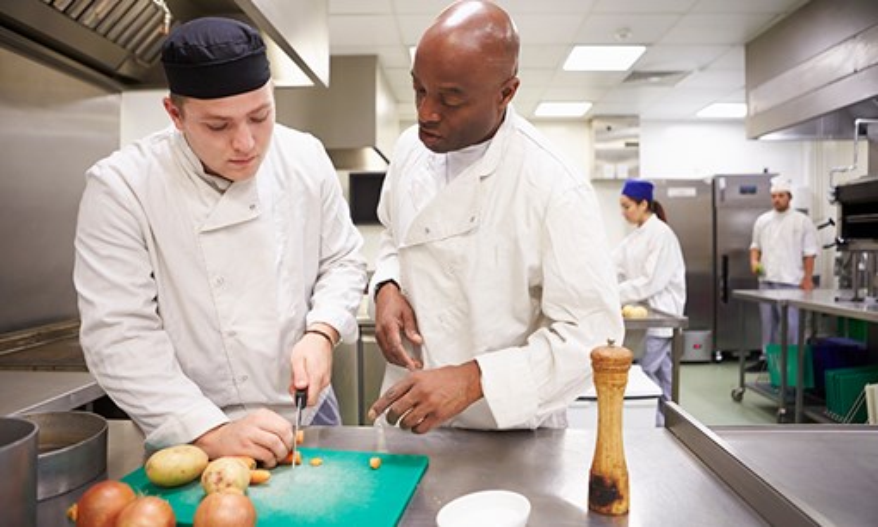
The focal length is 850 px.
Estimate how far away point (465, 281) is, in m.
1.530
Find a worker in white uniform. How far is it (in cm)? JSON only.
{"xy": [216, 259], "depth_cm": 153.6}
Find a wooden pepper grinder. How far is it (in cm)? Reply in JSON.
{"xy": [610, 431], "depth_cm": 117.0}
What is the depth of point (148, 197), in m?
1.504
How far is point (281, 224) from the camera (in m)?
1.624
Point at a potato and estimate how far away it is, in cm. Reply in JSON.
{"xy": [176, 465], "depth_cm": 126.2}
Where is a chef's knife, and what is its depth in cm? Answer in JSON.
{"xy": [298, 417], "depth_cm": 138.1}
